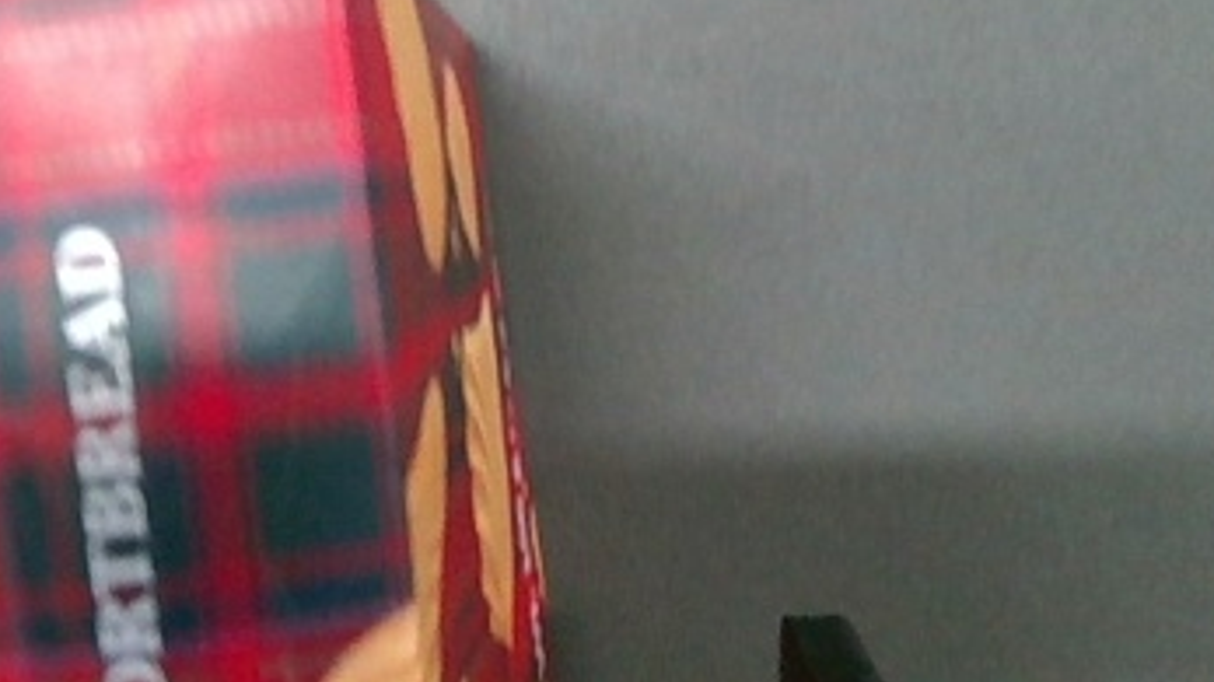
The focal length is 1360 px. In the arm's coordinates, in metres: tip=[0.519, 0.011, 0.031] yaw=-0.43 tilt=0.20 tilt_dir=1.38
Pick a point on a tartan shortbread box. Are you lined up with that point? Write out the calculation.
Tartan shortbread box: at (138, 148)
Going straight down, the gripper lands at: (391, 634)
Error right in the picture ≈ -0.006 m
Error up in the picture ≈ 0.053 m
Picture right, in the arm's axes = (cos(yaw), sin(yaw)) = (cos(-0.43), sin(-0.43)) = (0.909, -0.417)
Picture up, in the arm's axes = (-sin(yaw), cos(yaw)) = (0.417, 0.909)
Move = error right × picture right + error up × picture up = -0.006 × (0.909, -0.417) + 0.053 × (0.417, 0.909) = (0.017, 0.051) m
Target = tip + move = (0.519, 0.011) + (0.017, 0.051) = (0.536, 0.062) m
Distance to move = √(0.017² + 0.051²) = 0.054 m
Lined up (within 0.02 m)? 0.054 ≥ 0.02, so no
